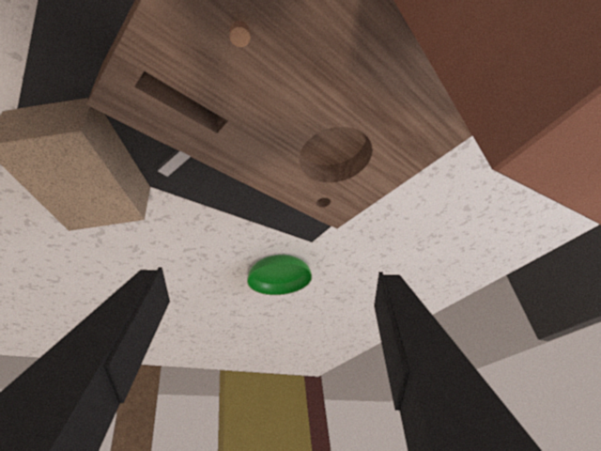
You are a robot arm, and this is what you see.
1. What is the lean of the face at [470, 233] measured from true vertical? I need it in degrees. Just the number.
90
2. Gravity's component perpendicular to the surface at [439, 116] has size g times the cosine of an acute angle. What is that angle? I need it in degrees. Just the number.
0
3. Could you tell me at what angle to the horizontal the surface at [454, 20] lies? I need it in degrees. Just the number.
90
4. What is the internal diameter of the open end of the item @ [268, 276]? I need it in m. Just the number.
0.077
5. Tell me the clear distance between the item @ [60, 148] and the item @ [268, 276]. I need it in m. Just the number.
0.151
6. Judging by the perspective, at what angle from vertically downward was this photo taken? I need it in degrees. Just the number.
53
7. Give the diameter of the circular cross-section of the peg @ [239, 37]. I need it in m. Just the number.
0.010
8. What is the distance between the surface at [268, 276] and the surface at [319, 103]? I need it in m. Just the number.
0.284
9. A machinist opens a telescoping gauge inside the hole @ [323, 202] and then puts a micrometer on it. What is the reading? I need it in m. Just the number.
0.012
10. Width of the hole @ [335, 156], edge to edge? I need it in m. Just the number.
0.052
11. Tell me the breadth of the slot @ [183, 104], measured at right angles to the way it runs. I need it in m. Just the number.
0.012
